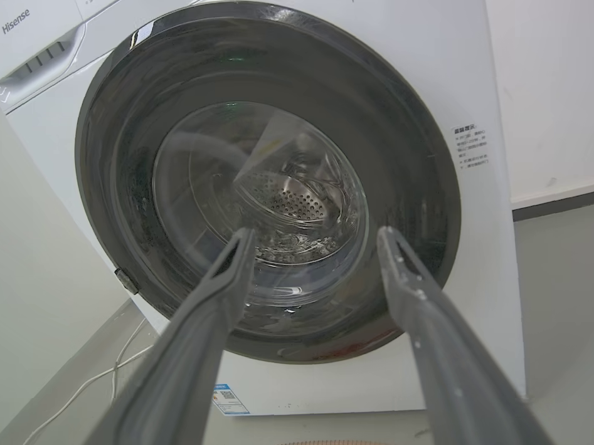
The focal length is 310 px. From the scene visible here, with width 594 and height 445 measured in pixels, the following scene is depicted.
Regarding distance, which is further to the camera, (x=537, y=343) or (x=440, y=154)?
(x=537, y=343)

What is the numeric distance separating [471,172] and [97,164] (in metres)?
0.454

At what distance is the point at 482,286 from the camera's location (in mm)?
393

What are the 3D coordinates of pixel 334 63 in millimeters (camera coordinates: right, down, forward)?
(33, -143, 277)

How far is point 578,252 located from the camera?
73.1 cm

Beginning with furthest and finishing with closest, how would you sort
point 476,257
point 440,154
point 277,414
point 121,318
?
point 121,318
point 277,414
point 476,257
point 440,154

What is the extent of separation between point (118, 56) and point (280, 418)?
71.9 centimetres

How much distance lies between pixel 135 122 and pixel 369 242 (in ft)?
1.051

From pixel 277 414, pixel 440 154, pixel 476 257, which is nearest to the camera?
pixel 440 154

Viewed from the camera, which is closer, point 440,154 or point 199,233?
point 440,154

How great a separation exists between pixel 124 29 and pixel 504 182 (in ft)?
1.559

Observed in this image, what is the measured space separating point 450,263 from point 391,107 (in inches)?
7.20

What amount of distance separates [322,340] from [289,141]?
0.294 m

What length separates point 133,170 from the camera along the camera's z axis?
0.421 m

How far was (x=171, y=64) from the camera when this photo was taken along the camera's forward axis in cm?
33.5

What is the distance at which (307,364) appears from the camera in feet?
1.641

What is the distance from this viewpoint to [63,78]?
0.419 metres

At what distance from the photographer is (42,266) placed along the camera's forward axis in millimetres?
1159

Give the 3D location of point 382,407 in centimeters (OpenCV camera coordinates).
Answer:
(15.9, 34.6, 57.3)

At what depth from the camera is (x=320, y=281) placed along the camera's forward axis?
0.469 meters

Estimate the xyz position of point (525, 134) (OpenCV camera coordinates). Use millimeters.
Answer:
(611, -237, 794)

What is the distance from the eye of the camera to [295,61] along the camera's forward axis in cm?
28.9
